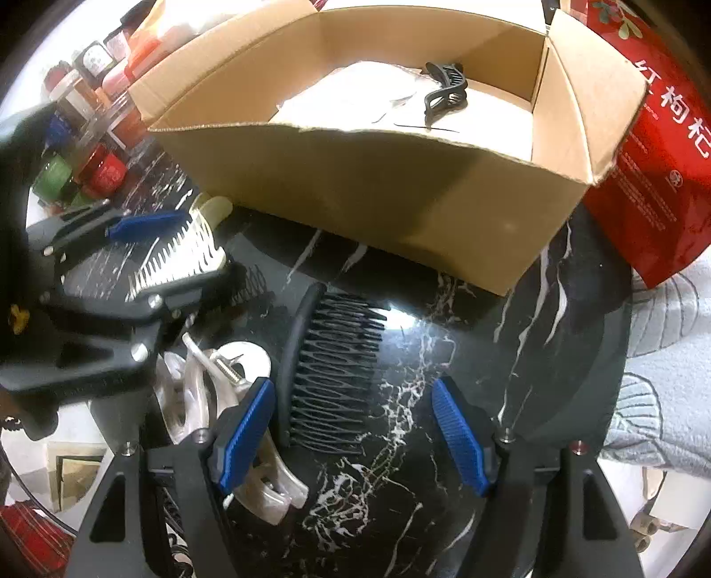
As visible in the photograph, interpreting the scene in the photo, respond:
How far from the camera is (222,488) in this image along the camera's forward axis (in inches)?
2.70

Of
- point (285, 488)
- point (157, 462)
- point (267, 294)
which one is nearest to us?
point (157, 462)

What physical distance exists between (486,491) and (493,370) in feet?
0.253

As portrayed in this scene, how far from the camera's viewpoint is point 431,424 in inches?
5.05

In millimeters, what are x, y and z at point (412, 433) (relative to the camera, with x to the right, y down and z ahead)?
(29, 70, 128)

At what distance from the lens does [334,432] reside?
13.3 centimetres

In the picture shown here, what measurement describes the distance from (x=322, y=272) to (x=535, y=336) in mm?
135

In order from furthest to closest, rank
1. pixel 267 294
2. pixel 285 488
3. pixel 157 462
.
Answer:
1. pixel 267 294
2. pixel 285 488
3. pixel 157 462

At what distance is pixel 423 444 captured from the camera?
0.126 metres

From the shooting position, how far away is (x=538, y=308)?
0.136 m

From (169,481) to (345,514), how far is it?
0.097 m

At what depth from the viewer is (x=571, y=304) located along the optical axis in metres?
0.132

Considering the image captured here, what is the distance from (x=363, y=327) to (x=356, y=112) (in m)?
0.194

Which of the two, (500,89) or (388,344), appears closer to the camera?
(388,344)

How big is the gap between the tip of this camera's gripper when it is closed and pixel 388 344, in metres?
0.026

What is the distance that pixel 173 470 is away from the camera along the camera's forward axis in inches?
2.62

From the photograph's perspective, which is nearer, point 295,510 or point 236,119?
point 295,510

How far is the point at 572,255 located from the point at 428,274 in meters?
0.109

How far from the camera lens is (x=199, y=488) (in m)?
0.060

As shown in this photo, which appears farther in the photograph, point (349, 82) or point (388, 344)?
point (349, 82)

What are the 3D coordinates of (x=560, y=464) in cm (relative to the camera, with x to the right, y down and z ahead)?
(7.3, 5.9, 6.3)

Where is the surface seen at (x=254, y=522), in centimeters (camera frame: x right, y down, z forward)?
(-6.6, 14.3, 12.1)

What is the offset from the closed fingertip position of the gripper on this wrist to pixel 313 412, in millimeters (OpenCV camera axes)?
(-24, 23, 5)

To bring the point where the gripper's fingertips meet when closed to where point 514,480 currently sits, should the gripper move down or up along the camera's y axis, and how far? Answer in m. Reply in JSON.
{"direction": "down", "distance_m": 0.021}

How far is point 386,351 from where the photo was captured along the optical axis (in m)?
0.144

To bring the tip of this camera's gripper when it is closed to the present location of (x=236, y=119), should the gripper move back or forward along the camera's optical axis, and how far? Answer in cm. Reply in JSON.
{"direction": "forward", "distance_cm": 5.1}

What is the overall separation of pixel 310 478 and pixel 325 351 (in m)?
0.076
